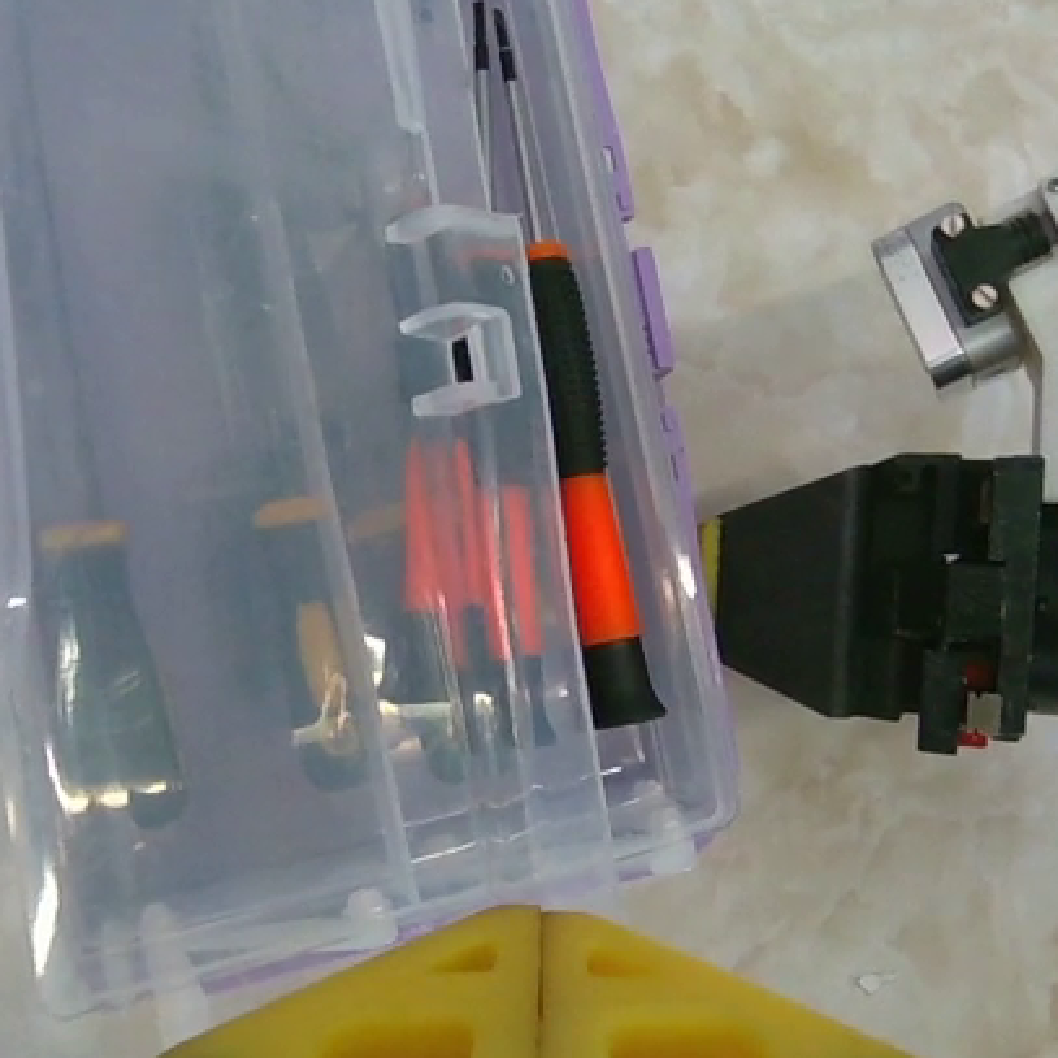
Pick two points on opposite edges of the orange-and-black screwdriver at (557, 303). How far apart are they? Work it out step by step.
Real size: about 14.1 cm
Opposite edges: (511, 37), (630, 724)
Size in pixels = sqrt((630 - 511)^2 + (724 - 37)^2) = 697 px
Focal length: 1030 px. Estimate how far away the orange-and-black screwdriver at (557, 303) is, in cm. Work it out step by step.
Distance from the camera = focal length * real size / size in pixels = 1030 * 14.1 / 697 = 20.8 cm
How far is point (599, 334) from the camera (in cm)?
20.5
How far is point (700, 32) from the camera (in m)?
0.35
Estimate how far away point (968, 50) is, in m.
0.39
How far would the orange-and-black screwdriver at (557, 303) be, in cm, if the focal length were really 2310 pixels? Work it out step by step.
Distance from the camera = focal length * real size / size in pixels = 2310 * 14.1 / 697 = 46.7 cm
